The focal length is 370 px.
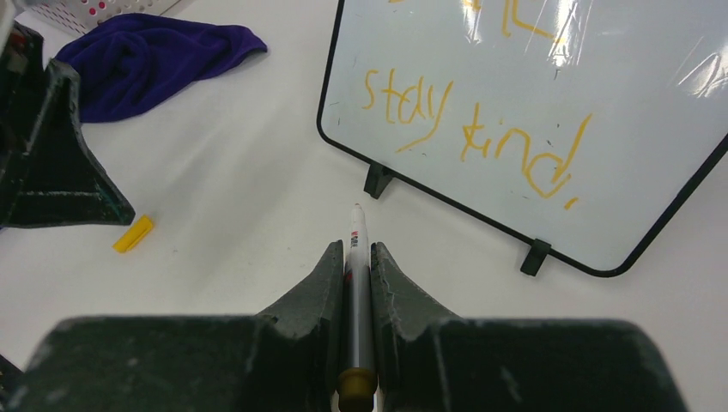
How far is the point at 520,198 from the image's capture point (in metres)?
0.30

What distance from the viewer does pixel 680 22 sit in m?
0.22

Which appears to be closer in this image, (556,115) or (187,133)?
(556,115)

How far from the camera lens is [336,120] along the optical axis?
36.6 centimetres

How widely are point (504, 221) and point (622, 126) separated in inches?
4.25

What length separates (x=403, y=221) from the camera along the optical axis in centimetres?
35.3

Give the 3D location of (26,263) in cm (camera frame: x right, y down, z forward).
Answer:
(-32.7, 5.5, 35.8)

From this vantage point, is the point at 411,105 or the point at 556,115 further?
the point at 411,105

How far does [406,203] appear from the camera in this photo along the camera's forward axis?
36.2 cm

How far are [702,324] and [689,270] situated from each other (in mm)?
45

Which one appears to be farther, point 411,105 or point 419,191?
point 419,191

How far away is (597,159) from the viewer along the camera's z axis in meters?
0.26

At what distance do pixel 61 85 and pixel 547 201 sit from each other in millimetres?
334

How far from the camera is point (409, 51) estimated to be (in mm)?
306

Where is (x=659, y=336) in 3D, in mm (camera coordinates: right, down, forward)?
(234, 101, 289)

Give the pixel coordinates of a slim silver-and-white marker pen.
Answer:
(358,287)

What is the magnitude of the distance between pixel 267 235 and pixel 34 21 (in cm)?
53.1

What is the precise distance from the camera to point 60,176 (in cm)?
23.5
